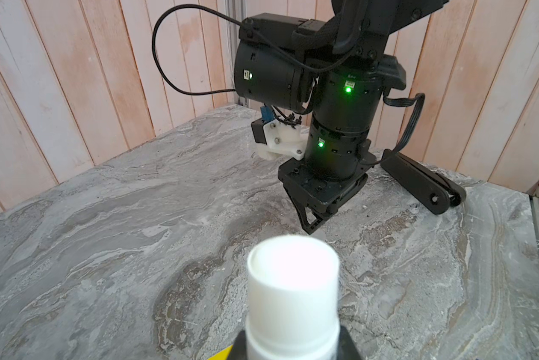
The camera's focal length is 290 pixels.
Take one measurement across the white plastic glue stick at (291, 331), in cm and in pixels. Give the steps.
Actual span: about 2.4 cm
Opposite edges: (246, 331), (339, 331)
Apparent span = 339 - 246 = 93 px
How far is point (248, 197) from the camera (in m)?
0.479
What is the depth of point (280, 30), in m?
0.230
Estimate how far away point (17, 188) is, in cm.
45.4
